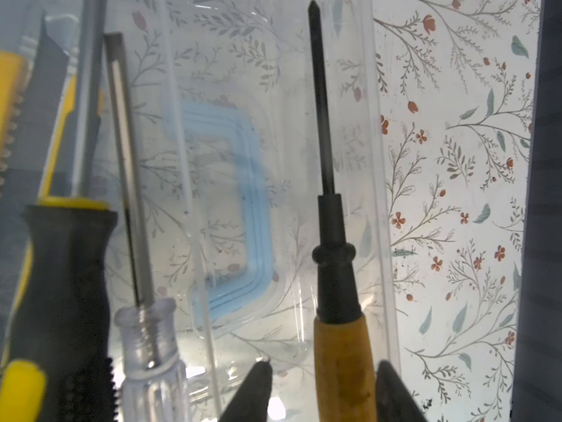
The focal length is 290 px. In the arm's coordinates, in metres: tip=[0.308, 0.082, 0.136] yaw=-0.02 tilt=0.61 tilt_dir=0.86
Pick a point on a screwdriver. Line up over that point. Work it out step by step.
Screwdriver: at (352, 416)
Spot straight below the gripper: (315, 372)
Offset right in the picture: about 0.011 m
Offset up in the picture: about -0.013 m
Picture right, in the arm's axes = (cos(yaw), sin(yaw)) = (cos(-0.02), sin(-0.02)) = (1.000, -0.020)
Picture up, in the arm's axes = (-sin(yaw), cos(yaw)) = (0.020, 1.000)
Move = offset right * picture right + offset up * picture up = 0.011 * (1.000, -0.020) + (-0.013) * (0.020, 1.000) = (0.011, -0.013) m
Target = tip + move = (0.308, 0.082) + (0.011, -0.013) = (0.319, 0.069) m
Length of the move = sqrt(0.011^2 + (-0.013)^2) = 0.017 m
Already lined up (within 0.02 m)? 0.017 < 0.02, so yes
